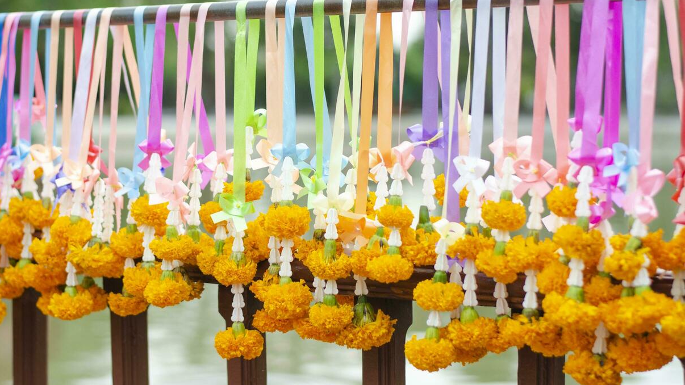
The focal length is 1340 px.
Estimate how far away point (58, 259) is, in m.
1.58
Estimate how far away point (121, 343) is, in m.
1.66
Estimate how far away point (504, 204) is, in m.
1.32
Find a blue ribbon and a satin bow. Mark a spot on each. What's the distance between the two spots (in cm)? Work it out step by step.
Blue ribbon: pixel (633, 54), depth ≈ 128.2 cm
Satin bow: pixel (644, 196), depth ≈ 127.4 cm
Offset across the image ≈ 13.5 cm
Depth offset = 128.2 − 127.4 = 0.8 cm
Distance = √(offset across the image² + depth offset²) = √(13.5² + 0.8²) = 13.5 cm
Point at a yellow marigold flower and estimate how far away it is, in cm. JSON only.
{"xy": [635, 313], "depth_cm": 124.6}
